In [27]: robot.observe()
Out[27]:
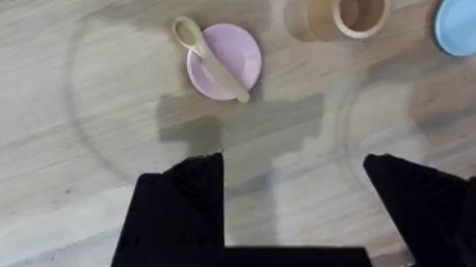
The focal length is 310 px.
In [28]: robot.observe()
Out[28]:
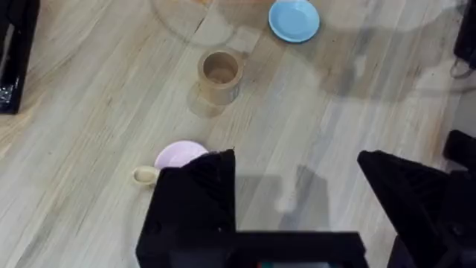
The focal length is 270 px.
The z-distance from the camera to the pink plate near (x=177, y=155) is 36.2 centimeters.
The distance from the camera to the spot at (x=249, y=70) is 40.4 centimeters.
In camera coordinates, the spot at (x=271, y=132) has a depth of 38.4 centimeters.
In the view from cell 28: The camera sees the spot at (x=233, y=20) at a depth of 42.1 centimeters.
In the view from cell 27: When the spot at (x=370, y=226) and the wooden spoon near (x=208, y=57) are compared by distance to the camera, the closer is the wooden spoon near (x=208, y=57).
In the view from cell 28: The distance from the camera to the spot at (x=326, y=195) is 37.0 centimeters.
